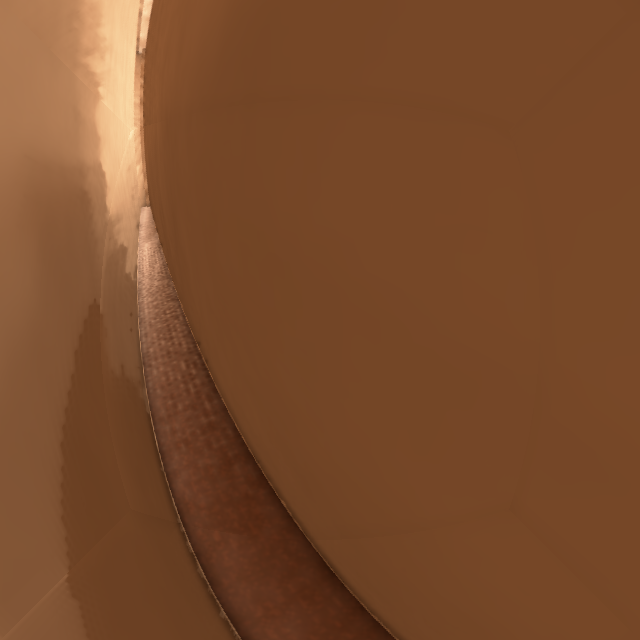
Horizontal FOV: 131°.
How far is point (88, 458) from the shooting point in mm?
139

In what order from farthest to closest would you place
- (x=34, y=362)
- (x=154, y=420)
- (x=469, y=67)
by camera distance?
1. (x=154, y=420)
2. (x=34, y=362)
3. (x=469, y=67)

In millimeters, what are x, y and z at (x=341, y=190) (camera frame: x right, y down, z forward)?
(5, -33, 66)

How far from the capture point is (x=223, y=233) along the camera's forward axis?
0.168 meters

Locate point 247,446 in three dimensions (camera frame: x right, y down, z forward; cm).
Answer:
(-11.8, 20.5, 41.3)

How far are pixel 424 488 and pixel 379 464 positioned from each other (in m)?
0.021

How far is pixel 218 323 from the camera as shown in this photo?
0.899 ft

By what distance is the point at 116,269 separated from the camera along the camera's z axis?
20.88 inches

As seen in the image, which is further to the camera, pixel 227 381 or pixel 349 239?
pixel 227 381

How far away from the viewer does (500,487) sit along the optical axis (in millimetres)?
47

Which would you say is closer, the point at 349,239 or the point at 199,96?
the point at 349,239

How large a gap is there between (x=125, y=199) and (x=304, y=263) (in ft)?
4.624

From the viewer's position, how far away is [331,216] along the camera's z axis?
73 mm

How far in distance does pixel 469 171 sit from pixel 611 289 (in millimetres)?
29

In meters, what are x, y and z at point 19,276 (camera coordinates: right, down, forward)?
(-0.198, -0.029, 0.106)

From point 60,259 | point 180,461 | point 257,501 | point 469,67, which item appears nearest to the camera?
point 469,67

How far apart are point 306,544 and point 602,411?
0.379 meters

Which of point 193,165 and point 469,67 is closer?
point 469,67

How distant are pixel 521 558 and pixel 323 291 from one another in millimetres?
101

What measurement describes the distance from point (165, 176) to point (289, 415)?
548 millimetres

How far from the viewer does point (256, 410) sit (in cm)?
24.3

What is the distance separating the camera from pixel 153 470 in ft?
0.985

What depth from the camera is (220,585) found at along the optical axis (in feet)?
0.713
